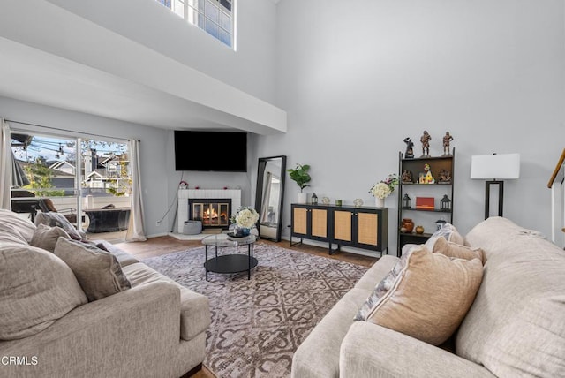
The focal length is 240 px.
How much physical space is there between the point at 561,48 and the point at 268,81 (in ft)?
14.1

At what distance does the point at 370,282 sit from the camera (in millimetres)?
1689

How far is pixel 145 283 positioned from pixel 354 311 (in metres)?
1.40

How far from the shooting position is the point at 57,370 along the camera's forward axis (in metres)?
0.95

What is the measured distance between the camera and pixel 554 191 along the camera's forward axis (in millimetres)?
2473

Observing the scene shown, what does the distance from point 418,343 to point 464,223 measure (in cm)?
320

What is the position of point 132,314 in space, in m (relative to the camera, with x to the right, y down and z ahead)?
(-0.73, 0.61, 1.15)

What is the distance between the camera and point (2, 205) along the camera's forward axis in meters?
3.41

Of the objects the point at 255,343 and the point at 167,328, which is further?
the point at 255,343

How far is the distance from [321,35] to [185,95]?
3095 mm

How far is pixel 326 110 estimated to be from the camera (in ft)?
14.8

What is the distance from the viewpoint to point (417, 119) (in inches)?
142

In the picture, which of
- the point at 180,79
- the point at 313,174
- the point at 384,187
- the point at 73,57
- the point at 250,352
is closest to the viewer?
the point at 250,352

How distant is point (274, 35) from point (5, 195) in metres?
5.59

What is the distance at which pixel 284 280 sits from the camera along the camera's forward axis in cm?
286

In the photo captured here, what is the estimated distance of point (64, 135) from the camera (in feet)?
13.4

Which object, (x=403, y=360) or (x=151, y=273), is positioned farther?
(x=151, y=273)

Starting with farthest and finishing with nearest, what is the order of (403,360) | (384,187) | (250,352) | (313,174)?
(313,174) > (384,187) > (250,352) > (403,360)

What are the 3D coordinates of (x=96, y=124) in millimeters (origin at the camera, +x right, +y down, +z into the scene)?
(-3468, -1194, 4402)

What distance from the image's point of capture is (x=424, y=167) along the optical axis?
140 inches

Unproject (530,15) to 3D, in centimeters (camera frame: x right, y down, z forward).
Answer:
(302, -212, 288)

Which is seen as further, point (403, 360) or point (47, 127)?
point (47, 127)

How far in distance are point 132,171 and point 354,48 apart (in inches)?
193
